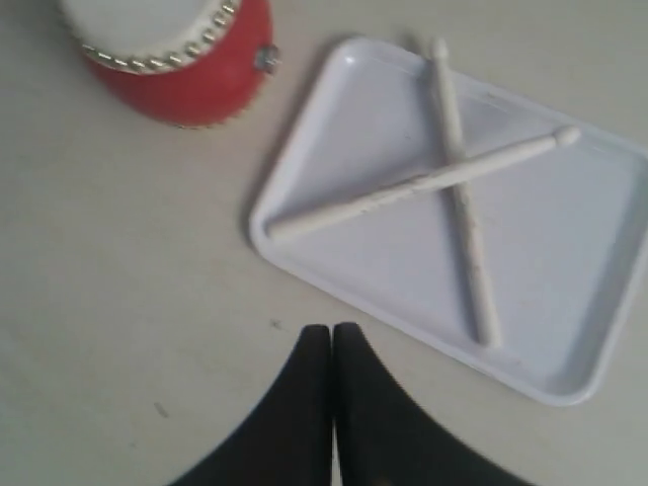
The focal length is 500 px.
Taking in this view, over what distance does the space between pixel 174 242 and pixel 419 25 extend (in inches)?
10.45

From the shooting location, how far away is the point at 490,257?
0.365 metres

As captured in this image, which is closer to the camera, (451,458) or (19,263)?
(451,458)

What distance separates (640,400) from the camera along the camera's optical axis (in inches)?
13.25

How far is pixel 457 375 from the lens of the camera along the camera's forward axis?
35.4 cm

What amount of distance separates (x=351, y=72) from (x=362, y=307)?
18.9 cm

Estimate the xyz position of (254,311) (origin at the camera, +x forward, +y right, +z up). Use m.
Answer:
(0.382, -0.052, -0.067)

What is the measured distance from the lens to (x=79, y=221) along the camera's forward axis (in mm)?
414

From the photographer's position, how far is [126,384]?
38.4 cm

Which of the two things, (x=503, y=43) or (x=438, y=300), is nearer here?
(x=438, y=300)

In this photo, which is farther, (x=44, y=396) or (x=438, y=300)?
(x=44, y=396)

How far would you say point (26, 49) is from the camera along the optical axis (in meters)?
0.452

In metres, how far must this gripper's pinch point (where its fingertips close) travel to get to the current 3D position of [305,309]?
0.259

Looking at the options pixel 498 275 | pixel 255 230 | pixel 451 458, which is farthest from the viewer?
pixel 255 230

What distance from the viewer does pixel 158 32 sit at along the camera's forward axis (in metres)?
0.310

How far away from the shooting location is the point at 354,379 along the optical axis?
0.090 meters

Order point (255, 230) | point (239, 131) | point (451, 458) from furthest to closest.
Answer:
1. point (239, 131)
2. point (255, 230)
3. point (451, 458)

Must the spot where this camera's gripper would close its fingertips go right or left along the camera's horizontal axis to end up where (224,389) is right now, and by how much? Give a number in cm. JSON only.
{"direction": "left", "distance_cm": 7.4}

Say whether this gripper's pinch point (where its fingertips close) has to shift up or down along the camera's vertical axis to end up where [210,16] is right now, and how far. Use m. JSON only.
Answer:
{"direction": "up", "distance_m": 0.161}

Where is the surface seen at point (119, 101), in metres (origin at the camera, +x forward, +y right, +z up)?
(0.431, -0.173, 0.104)

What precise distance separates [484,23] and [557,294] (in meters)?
0.219

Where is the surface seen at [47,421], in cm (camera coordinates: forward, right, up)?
(38.6, -21.1, -15.2)

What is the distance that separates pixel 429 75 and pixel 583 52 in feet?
0.388

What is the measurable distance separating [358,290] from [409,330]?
0.153 feet

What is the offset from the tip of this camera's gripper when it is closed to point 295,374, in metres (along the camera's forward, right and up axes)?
(-0.028, -0.006, 0.006)

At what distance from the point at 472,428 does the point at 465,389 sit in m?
0.026

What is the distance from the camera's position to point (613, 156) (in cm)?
36.9
